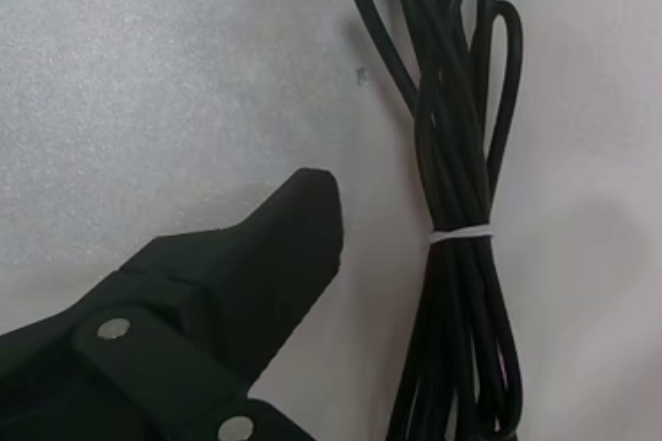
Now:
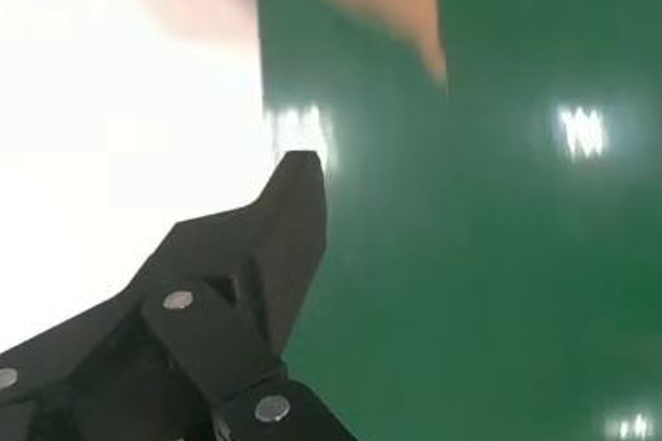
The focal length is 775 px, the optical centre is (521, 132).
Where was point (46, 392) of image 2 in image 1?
on the gripper
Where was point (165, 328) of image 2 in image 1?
on the gripper
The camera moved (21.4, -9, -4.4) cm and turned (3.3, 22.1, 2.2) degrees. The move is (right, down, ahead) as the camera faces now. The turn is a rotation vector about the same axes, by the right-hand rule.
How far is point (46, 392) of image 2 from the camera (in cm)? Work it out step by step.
In image 1: it moves with the camera, so can't triangulate
Estimated depth ≈ 8.7 cm
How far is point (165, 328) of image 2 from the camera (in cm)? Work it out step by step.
In image 1: it moves with the camera, so can't triangulate
Estimated depth ≈ 9.5 cm
